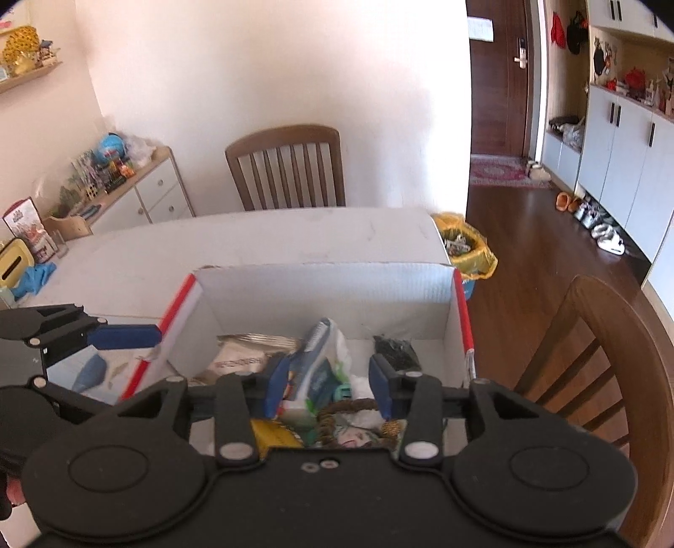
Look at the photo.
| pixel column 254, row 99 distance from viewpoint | 106 centimeters |
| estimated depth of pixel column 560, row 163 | 194 centimeters |
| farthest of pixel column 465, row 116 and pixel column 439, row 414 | pixel column 465, row 116 |
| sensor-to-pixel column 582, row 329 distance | 106 centimeters |
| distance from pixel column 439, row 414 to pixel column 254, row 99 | 130 centimeters |
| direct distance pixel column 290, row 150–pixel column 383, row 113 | 40 centimeters |
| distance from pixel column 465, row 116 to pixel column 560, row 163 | 172 centimeters |
